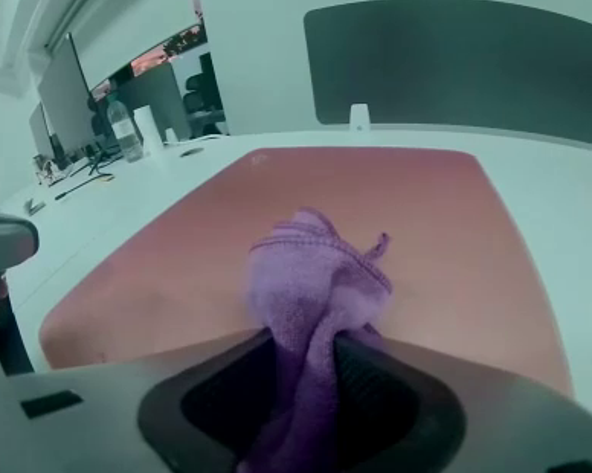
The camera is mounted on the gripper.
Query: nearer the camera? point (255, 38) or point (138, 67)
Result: Between point (255, 38) and point (138, 67), the lens is nearest to point (255, 38).
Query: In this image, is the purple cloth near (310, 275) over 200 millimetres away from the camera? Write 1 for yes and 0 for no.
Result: 0
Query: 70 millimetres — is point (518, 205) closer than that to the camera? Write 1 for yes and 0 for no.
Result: 0
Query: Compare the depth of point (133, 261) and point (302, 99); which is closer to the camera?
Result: Measured from the camera, the closer of point (133, 261) and point (302, 99) is point (133, 261).
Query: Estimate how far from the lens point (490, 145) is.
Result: The estimated depth of point (490, 145) from the camera is 298 millimetres.
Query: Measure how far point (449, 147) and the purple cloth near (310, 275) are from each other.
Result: The segment joining point (449, 147) and the purple cloth near (310, 275) has a length of 361 millimetres.
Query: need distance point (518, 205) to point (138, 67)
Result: The straight-line distance between point (518, 205) and point (138, 67) is 1469 millimetres.
